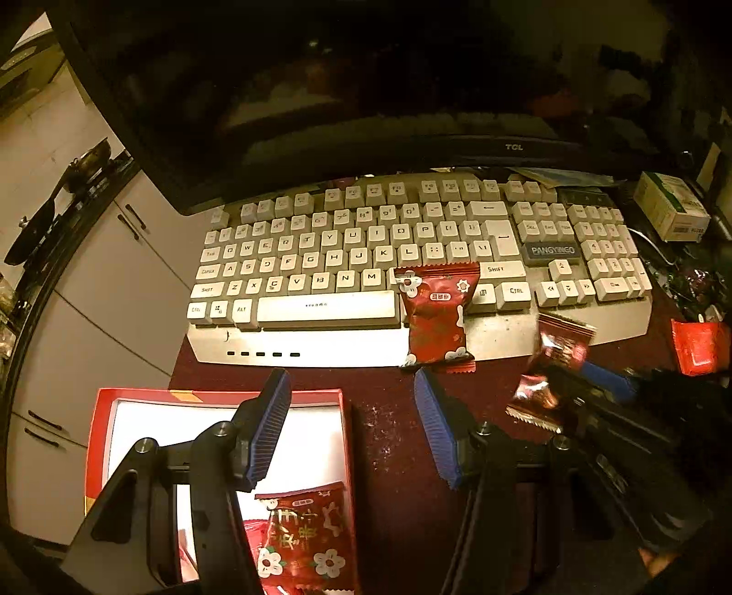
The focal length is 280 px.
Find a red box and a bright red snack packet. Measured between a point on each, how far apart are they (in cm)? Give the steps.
Red box: at (215, 396), depth ≈ 17.2 cm
Bright red snack packet: at (435, 315), depth ≈ 16.2 cm
Offset across the image ≈ 15.5 cm
Depth offset = 17.2 - 16.2 = 1.0 cm
Total distance = √(offset across the image² + depth offset²) = √(15.5² + 1.0²) = 15.5 cm
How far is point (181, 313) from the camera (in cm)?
100.9
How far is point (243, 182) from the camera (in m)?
0.244
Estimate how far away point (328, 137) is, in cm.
20.6
